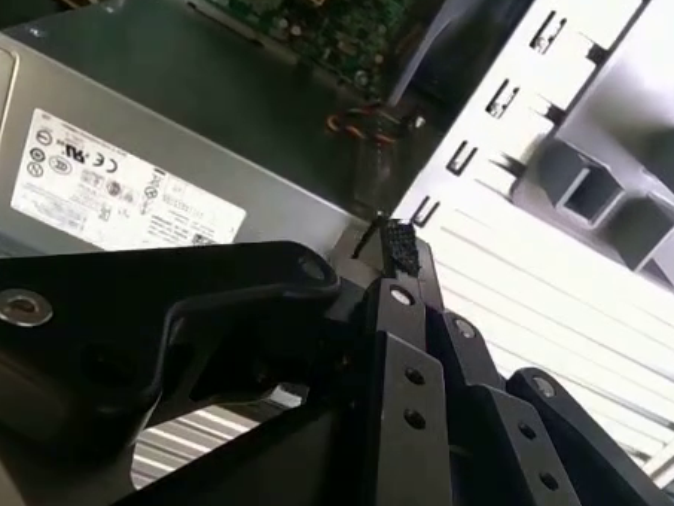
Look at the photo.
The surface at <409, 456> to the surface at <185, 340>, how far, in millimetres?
approximately 38 millimetres
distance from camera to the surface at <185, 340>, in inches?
approximately 3.5 inches
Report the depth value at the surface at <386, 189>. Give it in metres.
approximately 0.243 metres
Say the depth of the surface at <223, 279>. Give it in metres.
approximately 0.096 metres
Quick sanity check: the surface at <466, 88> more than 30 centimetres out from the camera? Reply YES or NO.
NO
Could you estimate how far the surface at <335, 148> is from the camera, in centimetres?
approximately 26.3 centimetres
